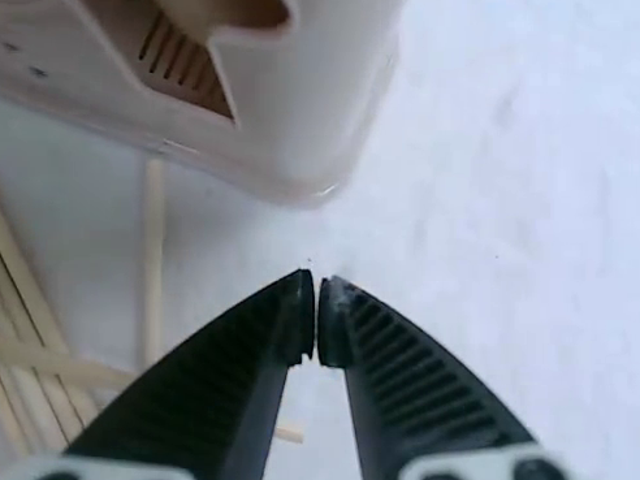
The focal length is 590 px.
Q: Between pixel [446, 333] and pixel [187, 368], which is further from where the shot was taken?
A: pixel [446, 333]
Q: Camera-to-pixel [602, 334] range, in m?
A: 0.187
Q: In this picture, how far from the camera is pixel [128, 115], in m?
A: 0.174
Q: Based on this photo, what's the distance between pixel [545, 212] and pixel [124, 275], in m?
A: 0.136
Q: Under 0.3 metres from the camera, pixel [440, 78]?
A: yes
